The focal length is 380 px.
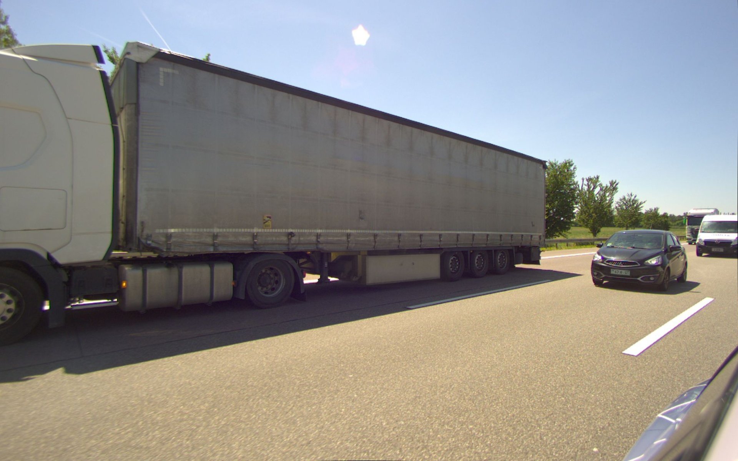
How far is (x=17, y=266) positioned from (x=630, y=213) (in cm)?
7192

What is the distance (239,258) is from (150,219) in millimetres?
1977

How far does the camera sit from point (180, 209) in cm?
603

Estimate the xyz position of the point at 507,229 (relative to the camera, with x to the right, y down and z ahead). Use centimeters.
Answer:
(467, 12, 1243)

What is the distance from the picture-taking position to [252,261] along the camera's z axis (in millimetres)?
7599

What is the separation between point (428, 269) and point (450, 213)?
1674mm

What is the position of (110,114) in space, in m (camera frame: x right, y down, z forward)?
(-3.65, -1.55, 5.49)

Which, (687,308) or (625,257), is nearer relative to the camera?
(687,308)

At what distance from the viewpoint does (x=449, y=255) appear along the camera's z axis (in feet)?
34.7

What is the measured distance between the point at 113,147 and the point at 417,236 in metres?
6.61

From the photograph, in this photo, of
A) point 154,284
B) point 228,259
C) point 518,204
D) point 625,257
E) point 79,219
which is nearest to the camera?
point 79,219

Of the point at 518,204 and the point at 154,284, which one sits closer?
the point at 154,284

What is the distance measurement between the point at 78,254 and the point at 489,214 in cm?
1032

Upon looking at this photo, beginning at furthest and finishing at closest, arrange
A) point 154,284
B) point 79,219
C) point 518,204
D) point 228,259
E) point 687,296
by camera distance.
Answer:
point 518,204 > point 687,296 > point 228,259 > point 154,284 > point 79,219

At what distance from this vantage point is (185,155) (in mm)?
6086

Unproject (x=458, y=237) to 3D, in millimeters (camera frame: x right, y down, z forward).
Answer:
(2658, 315, 10755)

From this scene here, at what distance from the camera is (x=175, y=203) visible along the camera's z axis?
5986 millimetres

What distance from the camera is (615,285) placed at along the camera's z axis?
9873 millimetres

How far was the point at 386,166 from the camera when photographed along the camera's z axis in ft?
29.3

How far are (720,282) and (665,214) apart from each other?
263 feet

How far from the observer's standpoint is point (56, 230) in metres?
4.97

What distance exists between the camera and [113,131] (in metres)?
5.50

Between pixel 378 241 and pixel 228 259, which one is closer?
pixel 228 259
